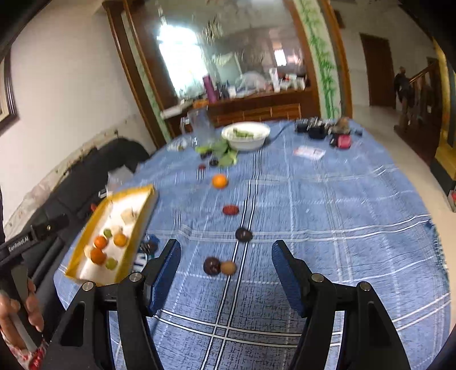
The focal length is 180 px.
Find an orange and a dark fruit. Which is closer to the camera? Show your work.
Orange: pixel (219, 180), depth ≈ 39.8 cm
Dark fruit: pixel (242, 234), depth ≈ 27.2 cm
Depths: 27.2 < 39.8
Answer: dark fruit
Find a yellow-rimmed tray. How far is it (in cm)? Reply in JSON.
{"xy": [117, 204], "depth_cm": 47.4}
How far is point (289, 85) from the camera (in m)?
0.984
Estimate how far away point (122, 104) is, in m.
1.406
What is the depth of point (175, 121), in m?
1.380
